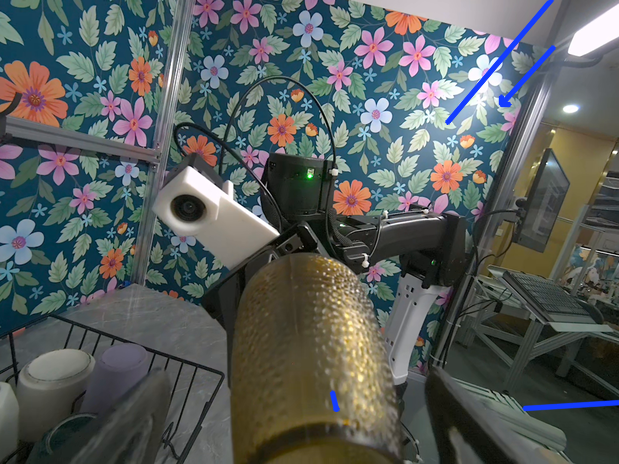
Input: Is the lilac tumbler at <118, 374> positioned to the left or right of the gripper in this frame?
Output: left
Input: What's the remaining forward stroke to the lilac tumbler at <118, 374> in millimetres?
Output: 169 millimetres
